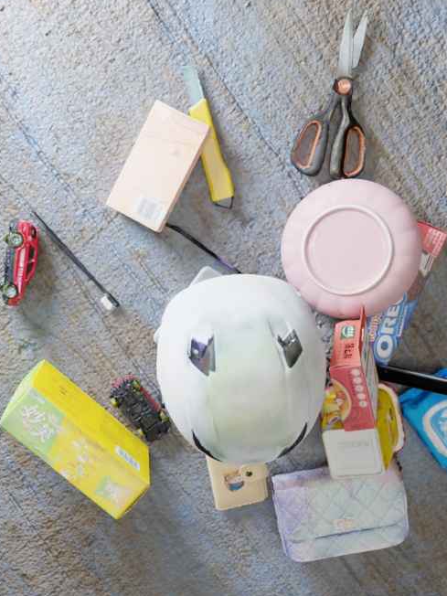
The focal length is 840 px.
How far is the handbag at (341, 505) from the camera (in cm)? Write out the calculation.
Edges: (276, 520), (406, 498)
True size across the view ≈ 19.4 cm
Size in pixels = sqrt((406 - 276)^2 + (520 - 498)^2) = 132 px
Depth = focal length * true size / size in pixels = 840 * 19.4 / 132 = 123.5 cm
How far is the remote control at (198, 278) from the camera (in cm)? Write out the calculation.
Edges: (217, 270), (152, 337)
True size across the view ≈ 13.3 cm
Size in pixels = sqrt((217 - 152)^2 + (337 - 270)^2) = 93 px
Depth = focal length * true size / size in pixels = 840 * 13.3 / 93 = 120.1 cm
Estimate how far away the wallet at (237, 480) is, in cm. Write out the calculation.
Edges: (210, 484), (267, 484)
True size across the view ≈ 8.4 cm
Size in pixels = 267 - 210 = 57 px
Depth = focal length * true size / size in pixels = 840 * 8.4 / 57 = 123.8 cm
